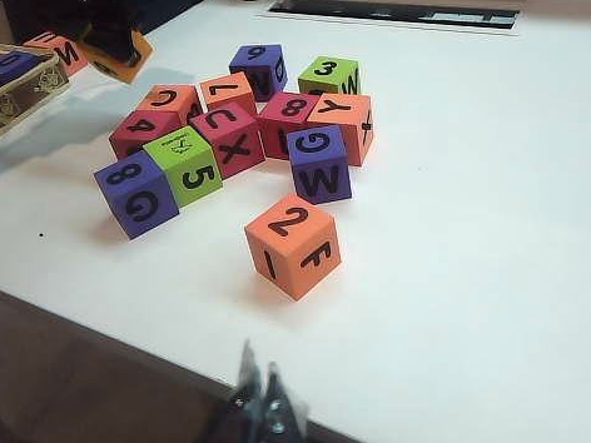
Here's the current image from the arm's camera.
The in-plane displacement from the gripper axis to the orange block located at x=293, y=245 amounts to 12 mm to the left and 188 mm down.
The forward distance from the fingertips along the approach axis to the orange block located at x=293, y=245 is 259 mm.
